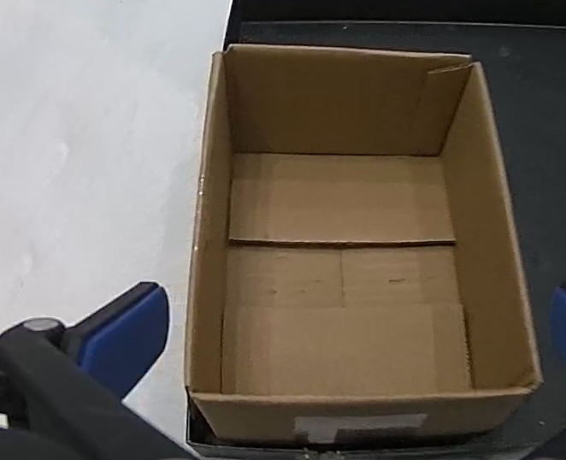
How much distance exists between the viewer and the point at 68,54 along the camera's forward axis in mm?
486

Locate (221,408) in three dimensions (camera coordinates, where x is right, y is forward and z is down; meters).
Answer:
(-0.026, 0.257, 0.074)

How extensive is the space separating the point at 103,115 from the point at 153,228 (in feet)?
0.36

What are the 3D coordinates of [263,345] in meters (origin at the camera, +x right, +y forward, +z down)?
(-0.011, 0.352, 0.064)

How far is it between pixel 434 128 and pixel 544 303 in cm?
13.1

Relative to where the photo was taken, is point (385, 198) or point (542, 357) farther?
point (385, 198)

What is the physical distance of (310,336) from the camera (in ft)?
1.16

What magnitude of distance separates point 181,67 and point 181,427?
0.27 metres

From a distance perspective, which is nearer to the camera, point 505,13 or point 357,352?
point 357,352

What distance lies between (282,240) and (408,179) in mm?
92

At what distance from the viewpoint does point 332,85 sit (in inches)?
14.44

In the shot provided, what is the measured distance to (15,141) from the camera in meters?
0.44

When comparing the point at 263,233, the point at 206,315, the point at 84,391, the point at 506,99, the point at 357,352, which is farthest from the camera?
the point at 506,99

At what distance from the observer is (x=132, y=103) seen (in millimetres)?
456

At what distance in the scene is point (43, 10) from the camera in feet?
1.70

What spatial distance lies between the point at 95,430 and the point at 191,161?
363 mm

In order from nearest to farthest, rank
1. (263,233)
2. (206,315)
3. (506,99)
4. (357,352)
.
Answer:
(206,315)
(357,352)
(263,233)
(506,99)

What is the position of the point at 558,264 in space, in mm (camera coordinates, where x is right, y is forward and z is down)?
(174, 378, 26)

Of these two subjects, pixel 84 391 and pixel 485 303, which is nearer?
pixel 84 391

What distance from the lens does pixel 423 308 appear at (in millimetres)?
362

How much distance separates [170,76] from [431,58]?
8.36 inches

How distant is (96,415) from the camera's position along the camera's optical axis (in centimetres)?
7.6

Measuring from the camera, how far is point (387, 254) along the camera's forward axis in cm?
38.2
